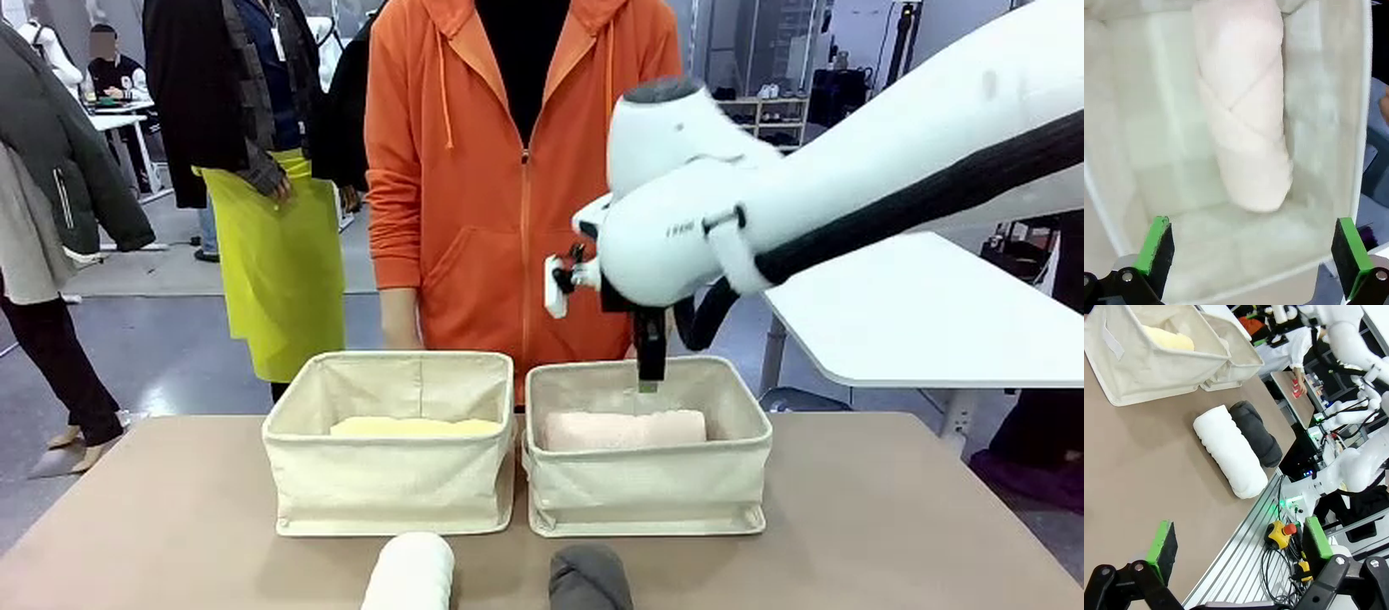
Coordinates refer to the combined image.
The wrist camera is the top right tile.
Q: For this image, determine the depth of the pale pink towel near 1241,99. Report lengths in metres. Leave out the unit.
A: 0.236
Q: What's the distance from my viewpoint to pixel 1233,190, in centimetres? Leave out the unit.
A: 29.0
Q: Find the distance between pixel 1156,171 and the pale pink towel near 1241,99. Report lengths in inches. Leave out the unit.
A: 5.4
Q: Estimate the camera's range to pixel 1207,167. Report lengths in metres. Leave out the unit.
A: 0.332
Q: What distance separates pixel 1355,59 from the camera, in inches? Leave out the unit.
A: 8.3
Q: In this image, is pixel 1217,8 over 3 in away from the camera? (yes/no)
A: yes
